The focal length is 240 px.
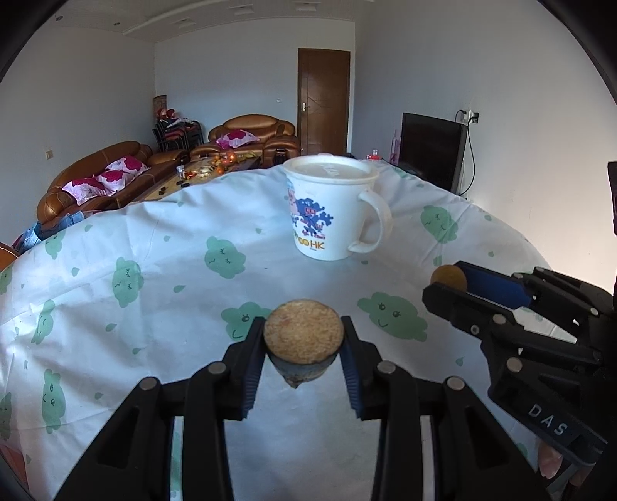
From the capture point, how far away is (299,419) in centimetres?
12.2

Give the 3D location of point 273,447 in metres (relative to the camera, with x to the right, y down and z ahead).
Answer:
(-0.017, 0.108, 0.107)

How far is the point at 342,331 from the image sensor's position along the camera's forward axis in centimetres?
10.1

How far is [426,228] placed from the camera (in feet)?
0.850

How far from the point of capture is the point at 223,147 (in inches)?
110.83

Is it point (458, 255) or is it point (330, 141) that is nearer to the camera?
point (458, 255)

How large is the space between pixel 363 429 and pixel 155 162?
3.465 m

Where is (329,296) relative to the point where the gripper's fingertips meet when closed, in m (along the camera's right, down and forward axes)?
(0.025, -0.005, 0.080)

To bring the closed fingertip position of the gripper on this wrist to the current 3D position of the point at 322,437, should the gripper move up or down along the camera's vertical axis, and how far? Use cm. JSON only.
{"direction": "down", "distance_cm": 6.9}

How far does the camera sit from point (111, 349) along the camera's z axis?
145mm

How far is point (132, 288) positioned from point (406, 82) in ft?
8.403

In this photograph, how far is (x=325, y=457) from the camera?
0.333 ft

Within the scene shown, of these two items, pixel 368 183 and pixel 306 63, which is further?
pixel 306 63

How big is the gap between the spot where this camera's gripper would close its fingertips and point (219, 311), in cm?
9.3

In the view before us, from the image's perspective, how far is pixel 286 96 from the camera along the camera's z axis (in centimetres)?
320.4

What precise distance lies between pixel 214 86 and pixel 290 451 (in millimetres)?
4454

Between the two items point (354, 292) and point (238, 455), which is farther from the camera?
point (354, 292)

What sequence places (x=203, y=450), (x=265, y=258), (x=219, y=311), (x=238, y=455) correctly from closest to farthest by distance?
(x=203, y=450) < (x=238, y=455) < (x=219, y=311) < (x=265, y=258)

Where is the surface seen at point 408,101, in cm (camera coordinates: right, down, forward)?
(101.5, -154.3, 168.3)

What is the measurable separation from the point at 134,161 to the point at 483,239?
3189 millimetres

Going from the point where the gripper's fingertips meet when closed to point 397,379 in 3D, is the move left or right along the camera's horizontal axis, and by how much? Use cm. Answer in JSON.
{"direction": "right", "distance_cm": 3.3}

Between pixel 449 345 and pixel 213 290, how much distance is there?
0.718ft

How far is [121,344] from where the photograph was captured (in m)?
0.152

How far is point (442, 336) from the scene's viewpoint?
169mm

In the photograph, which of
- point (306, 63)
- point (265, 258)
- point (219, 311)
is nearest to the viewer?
point (219, 311)

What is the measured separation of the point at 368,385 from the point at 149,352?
16.9 cm

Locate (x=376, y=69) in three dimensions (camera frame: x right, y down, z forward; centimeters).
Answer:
(97.7, -253.2, 217.2)
